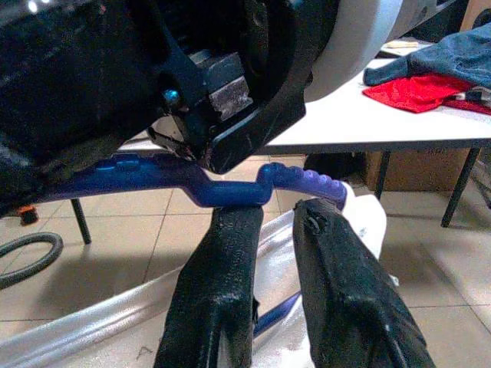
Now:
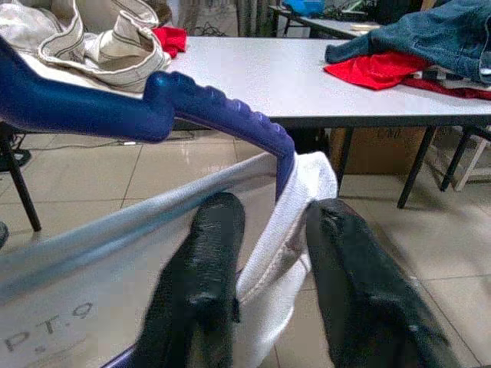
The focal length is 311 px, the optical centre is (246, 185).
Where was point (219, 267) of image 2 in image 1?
on the gripper
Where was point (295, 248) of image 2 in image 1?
hidden
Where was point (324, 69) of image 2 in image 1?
[363, 92]
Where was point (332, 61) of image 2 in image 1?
[371, 84]
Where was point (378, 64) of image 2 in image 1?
[418, 86]
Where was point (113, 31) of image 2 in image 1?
hidden
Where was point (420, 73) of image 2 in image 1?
[462, 94]
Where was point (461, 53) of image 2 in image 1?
out of view
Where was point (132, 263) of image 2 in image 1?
hidden
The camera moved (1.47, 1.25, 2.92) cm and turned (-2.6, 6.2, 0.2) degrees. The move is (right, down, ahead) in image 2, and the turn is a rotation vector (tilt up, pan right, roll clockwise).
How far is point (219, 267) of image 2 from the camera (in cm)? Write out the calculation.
Match in image 1: it moves with the camera, so can't triangulate
Depth by eye ~ 6.5 cm
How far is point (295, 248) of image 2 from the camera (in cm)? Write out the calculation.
Match in image 1: hidden, so can't triangulate
Depth by eye ~ 10.2 cm
